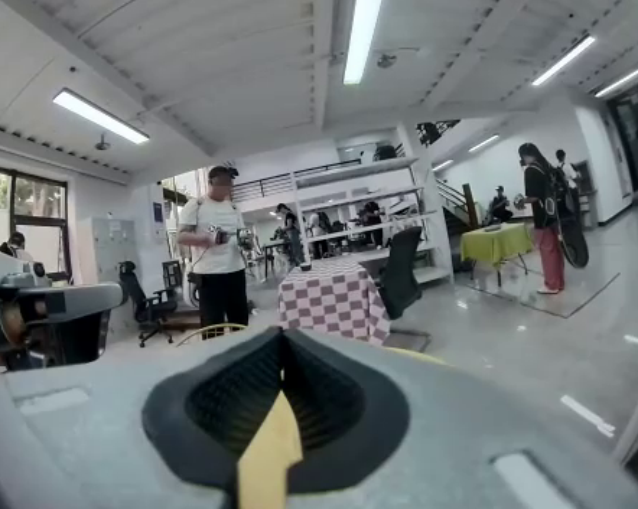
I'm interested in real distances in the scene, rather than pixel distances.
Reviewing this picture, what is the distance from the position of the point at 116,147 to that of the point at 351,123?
4.009 meters

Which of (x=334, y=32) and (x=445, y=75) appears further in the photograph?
(x=445, y=75)

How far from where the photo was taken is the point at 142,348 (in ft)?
7.203

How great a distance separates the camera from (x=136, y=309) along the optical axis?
2.288 meters

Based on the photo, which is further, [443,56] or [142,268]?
[142,268]

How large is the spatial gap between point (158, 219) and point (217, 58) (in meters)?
3.632

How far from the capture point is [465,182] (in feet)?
16.522

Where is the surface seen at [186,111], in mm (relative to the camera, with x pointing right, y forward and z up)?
(-1697, 2142, 1870)

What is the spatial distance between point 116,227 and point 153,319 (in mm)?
1731

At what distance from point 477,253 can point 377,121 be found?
2.584 metres

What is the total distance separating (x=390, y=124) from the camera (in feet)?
11.049

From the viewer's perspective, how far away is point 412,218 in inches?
114.66

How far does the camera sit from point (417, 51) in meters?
1.620

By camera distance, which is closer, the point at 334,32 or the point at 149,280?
the point at 334,32

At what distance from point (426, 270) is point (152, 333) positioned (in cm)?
427.1

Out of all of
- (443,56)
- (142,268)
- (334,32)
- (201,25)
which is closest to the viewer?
(201,25)

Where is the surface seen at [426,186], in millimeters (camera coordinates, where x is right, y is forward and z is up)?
(1768, 3334, 1042)

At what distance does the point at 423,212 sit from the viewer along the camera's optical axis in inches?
134.59

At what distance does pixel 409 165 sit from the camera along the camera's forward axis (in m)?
3.357

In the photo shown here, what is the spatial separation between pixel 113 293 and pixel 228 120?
341.5cm

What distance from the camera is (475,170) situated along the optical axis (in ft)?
15.040

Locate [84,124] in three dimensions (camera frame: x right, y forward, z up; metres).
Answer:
(-2.956, 1.480, 1.590)

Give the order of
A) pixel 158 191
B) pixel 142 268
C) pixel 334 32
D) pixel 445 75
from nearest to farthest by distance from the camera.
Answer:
1. pixel 334 32
2. pixel 445 75
3. pixel 142 268
4. pixel 158 191
